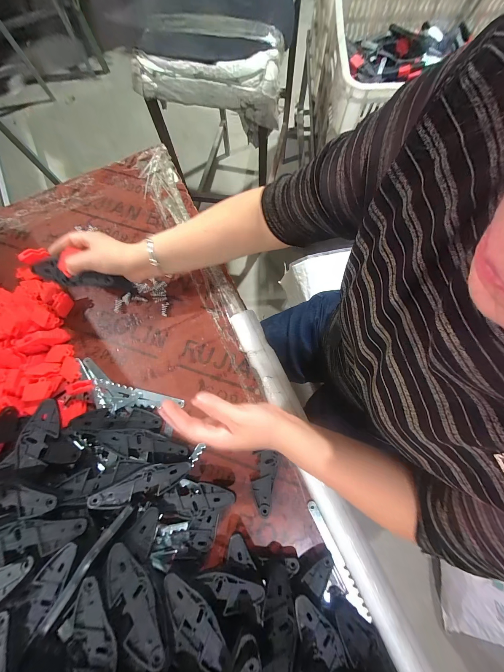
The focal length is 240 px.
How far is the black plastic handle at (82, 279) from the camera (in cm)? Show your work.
Edge pixels: (32, 265), (135, 293)
Actual size ≈ 16.2 cm
Apparent size = √((135 − 32)² + (293 − 265)²) = 107 px
Depth = focal length × actual size ÷ apparent size = 240 × 16.2 ÷ 107 = 36.3 cm
